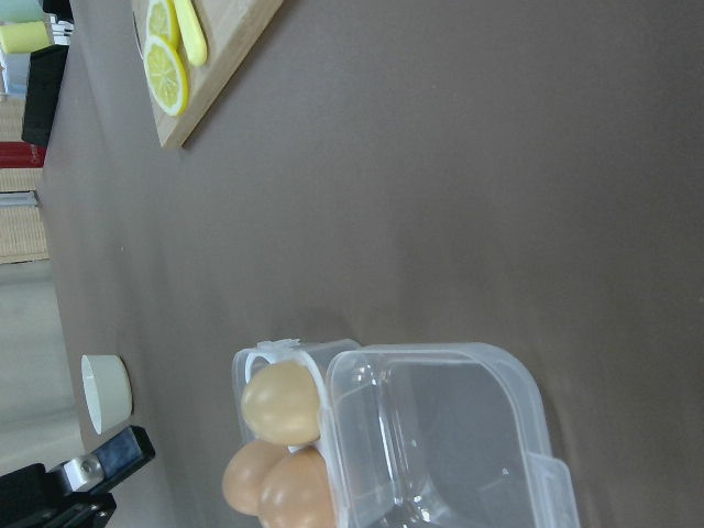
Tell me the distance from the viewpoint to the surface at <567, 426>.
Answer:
0.179 m
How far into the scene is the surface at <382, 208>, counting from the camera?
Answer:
0.244 m
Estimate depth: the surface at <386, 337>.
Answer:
0.254 m
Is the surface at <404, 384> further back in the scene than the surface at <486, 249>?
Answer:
Yes
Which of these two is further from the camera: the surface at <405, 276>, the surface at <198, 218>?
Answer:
The surface at <198, 218>
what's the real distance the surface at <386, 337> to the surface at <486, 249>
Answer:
0.079 m
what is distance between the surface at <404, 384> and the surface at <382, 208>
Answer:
0.084 m
